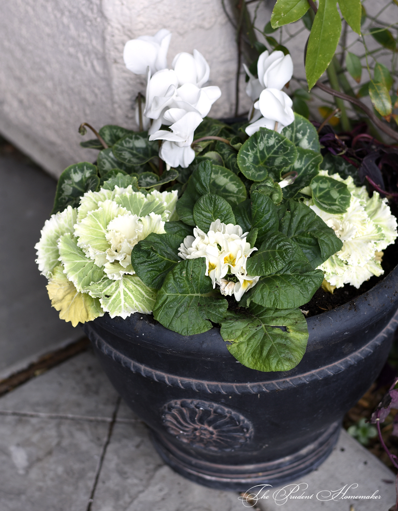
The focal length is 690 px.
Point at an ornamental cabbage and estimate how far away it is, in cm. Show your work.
Pixel: (101, 252)
Opposite edges: (60, 317), (140, 192)
Size in pixels = sqrt((140 - 60)^2 + (317 - 192)^2) = 148 px
True size ≈ 17.3 cm
Depth = focal length * true size / size in pixels = 690 * 17.3 / 148 = 80.7 cm
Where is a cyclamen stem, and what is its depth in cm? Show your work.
Pixel: (210, 138)
Opposite edges: (193, 141), (228, 140)
Size in pixels = sqrt((228 - 193)^2 + (141 - 140)^2) = 35 px
True size ≈ 4.5 cm
Depth = focal length * true size / size in pixels = 690 * 4.5 / 35 = 88.7 cm
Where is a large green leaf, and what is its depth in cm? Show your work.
Pixel: (267, 337)
Opposite edges: (221, 334), (307, 340)
Size in pixels = sqrt((307 - 221)^2 + (340 - 334)^2) = 86 px
True size ≈ 9.2 cm
Depth = focal length * true size / size in pixels = 690 * 9.2 / 86 = 73.8 cm
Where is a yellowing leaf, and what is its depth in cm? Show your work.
Pixel: (71, 300)
Opposite edges: (50, 279), (91, 320)
Size in pixels = sqrt((91 - 50)^2 + (320 - 279)^2) = 58 px
True size ≈ 6.8 cm
Depth = focal length * true size / size in pixels = 690 * 6.8 / 58 = 80.9 cm
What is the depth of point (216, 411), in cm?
81.7
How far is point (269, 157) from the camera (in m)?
0.86
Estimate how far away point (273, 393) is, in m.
0.79
